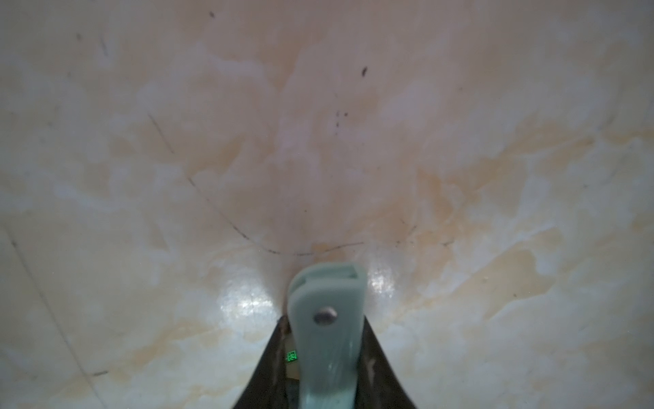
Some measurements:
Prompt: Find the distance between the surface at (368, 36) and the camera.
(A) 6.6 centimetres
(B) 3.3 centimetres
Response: A

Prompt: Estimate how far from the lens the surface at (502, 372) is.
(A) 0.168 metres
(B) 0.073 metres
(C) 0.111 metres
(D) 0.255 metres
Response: C

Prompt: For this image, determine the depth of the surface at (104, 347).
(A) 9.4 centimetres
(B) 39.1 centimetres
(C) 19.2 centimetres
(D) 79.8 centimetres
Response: A

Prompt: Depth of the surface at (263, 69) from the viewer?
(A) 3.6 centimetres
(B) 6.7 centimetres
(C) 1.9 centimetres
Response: B

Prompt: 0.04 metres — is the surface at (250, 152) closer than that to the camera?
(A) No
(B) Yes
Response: A

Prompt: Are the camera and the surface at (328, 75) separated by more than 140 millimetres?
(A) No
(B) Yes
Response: A

